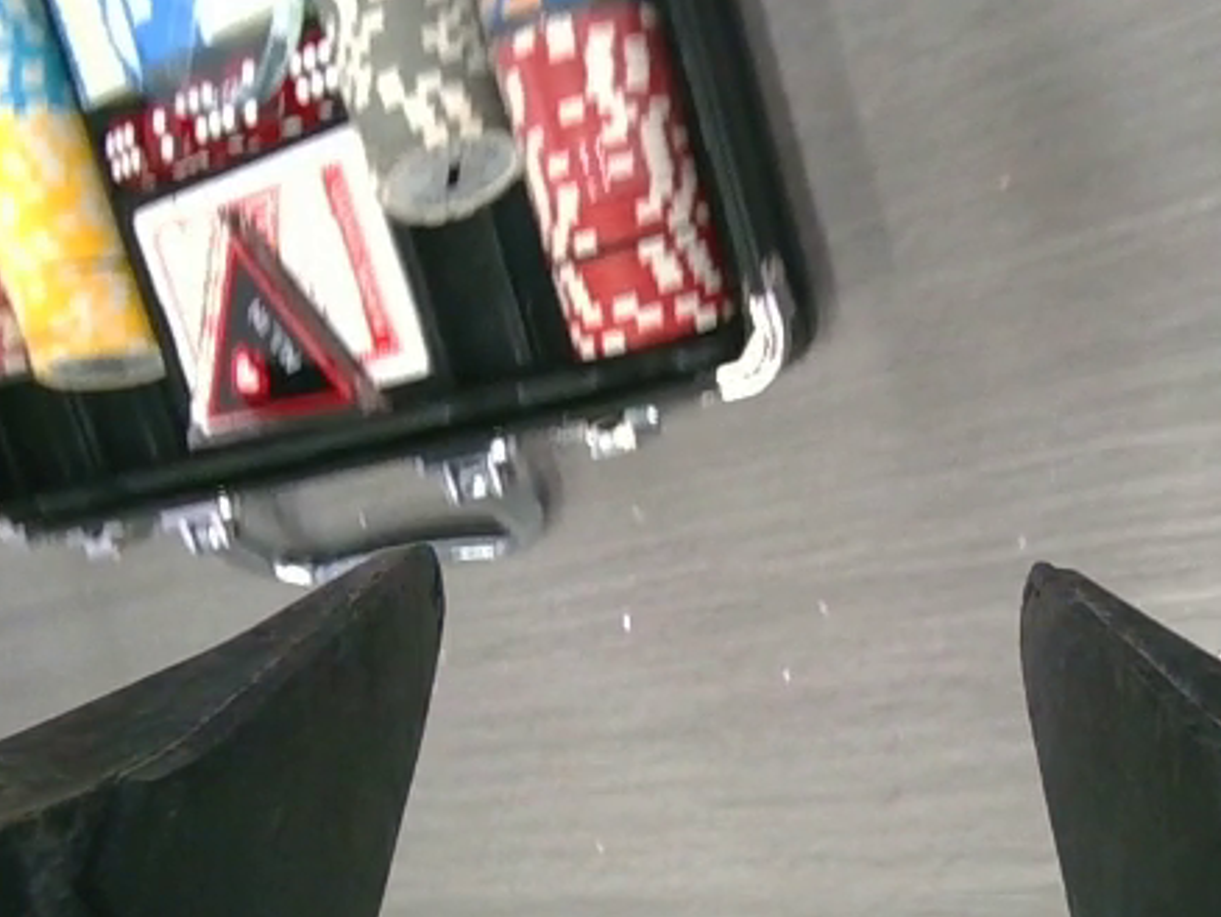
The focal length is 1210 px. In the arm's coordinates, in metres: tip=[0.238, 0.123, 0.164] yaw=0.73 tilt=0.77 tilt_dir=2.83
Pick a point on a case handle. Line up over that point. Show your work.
Case handle: pixel (489, 539)
Where the gripper would land: (1013, 389)
Offset right in the image ≈ -0.146 m
Offset up in the image ≈ -0.056 m
Image right, in the arm's axes = (cos(yaw), sin(yaw)) = (cos(0.73), sin(0.73)) = (0.745, 0.667)
Image up, in the arm's axes = (-sin(yaw), cos(yaw)) = (-0.667, 0.745)
Move = offset right × image right + offset up × image up = -0.146 × (0.745, 0.667) + (-0.056) × (-0.667, 0.745) = (-0.071, -0.139) m
Target = tip + move = (0.238, 0.123) + (-0.071, -0.139) = (0.167, -0.016) m
Length of the move = √((-0.071)² + (-0.139)²) = 0.156 m
Lined up before moving (within 0.02 m)? 0.156 ≥ 0.02, so no
